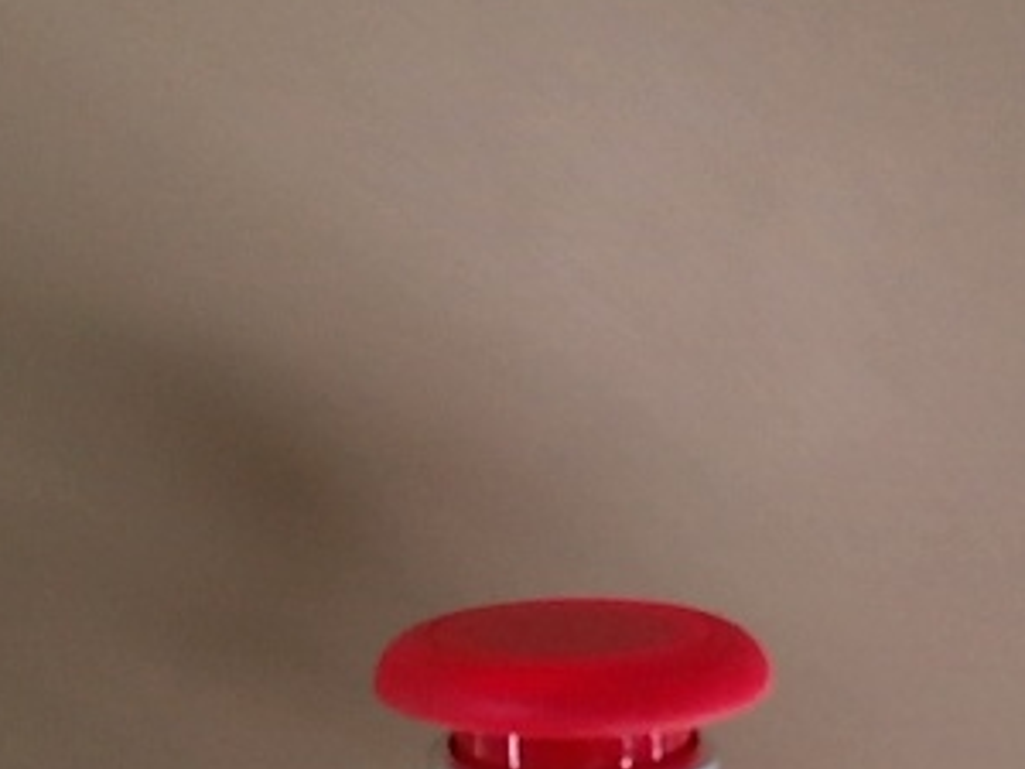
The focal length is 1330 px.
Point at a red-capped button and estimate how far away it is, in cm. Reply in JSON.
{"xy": [562, 692], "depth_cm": 12.7}
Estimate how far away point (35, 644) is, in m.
0.36
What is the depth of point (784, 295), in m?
0.37
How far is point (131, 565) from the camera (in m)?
0.36
